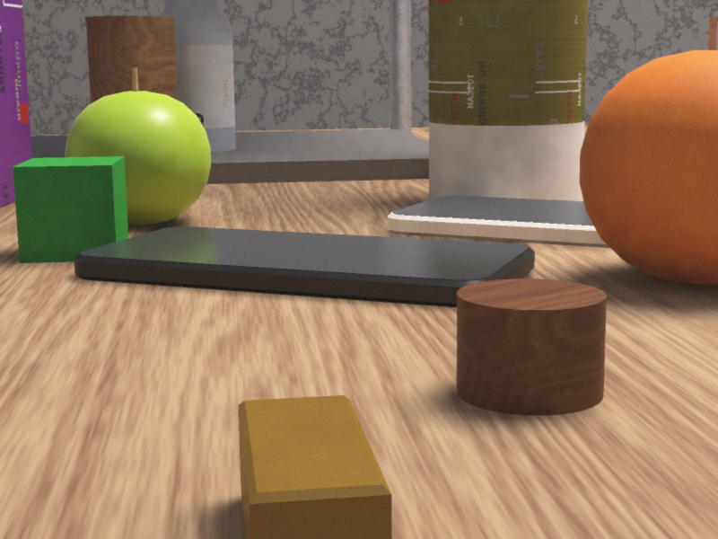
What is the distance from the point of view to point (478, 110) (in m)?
0.52

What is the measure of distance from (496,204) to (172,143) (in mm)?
142

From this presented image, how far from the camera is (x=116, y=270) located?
0.37 metres

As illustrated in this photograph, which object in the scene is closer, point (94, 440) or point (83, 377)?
point (94, 440)

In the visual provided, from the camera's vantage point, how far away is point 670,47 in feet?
11.92

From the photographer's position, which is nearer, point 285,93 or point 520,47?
point 520,47

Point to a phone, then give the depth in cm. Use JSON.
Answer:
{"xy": [306, 263], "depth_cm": 35.8}

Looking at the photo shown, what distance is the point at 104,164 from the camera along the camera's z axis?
1.335ft

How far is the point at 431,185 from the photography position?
55.2 cm

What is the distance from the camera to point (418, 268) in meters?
0.35

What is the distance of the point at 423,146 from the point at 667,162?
1.386 ft

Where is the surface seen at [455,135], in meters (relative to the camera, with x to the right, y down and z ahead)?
(0.045, -0.063, 0.528)

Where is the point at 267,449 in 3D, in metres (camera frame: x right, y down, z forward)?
(-0.013, 0.026, 0.164)

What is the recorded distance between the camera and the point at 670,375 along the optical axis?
259 mm

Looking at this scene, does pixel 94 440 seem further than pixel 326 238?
No

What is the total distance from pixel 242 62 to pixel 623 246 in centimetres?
400.0

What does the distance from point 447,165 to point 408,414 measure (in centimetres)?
31.3

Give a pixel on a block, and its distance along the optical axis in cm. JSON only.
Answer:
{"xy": [310, 472], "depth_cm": 15.5}

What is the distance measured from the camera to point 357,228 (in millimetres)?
481
